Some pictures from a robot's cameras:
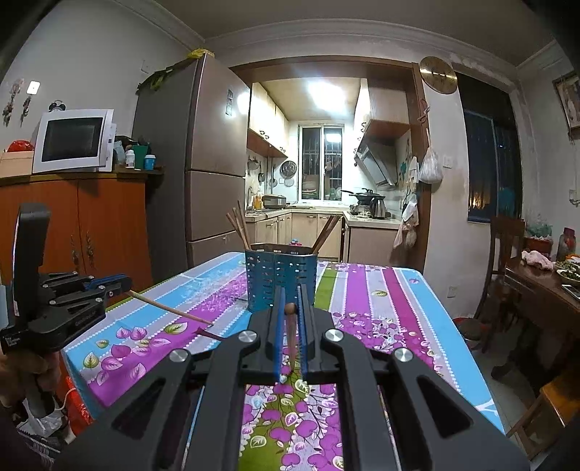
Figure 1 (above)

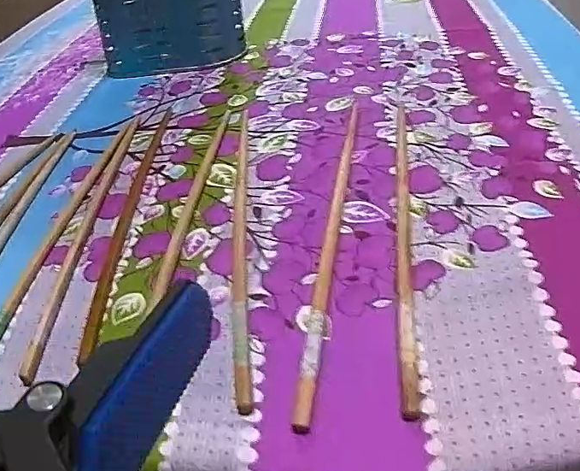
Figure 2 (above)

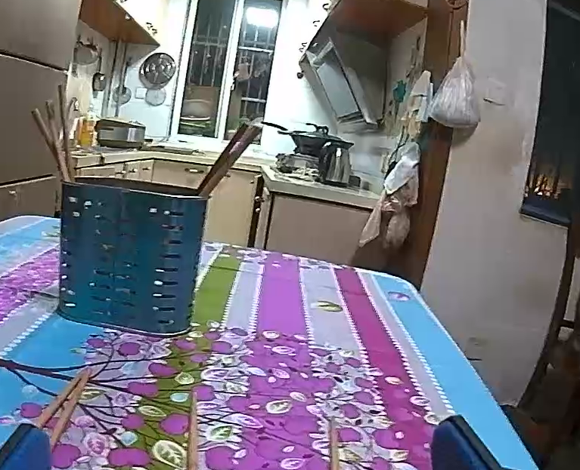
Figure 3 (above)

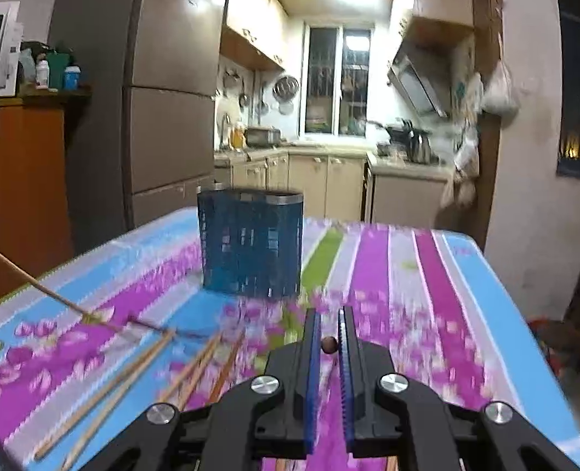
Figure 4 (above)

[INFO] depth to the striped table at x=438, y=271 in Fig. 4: 0.55 m.
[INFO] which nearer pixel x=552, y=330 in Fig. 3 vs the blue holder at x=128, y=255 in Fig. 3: The blue holder at x=128, y=255 in Fig. 3.
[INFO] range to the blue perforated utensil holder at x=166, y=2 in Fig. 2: 0.42 m.
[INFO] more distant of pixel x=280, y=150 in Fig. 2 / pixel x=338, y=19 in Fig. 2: Pixel x=338, y=19 in Fig. 2.
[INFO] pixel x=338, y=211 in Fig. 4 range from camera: 3.33 m.
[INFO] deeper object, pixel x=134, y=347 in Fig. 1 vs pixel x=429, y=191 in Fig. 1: Pixel x=429, y=191 in Fig. 1.
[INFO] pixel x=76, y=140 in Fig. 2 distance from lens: 0.39 m.
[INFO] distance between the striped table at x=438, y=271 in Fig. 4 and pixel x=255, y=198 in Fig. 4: 0.35 m.
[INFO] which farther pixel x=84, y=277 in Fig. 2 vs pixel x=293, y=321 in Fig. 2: Pixel x=84, y=277 in Fig. 2.
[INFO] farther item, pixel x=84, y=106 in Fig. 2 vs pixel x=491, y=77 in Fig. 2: Pixel x=84, y=106 in Fig. 2.
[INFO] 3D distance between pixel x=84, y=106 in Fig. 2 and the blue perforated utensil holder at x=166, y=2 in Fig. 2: 0.12 m.
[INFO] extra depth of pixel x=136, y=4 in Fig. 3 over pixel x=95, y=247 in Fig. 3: 2.17 m.
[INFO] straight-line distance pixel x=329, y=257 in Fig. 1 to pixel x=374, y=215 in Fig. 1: 1.36 m.
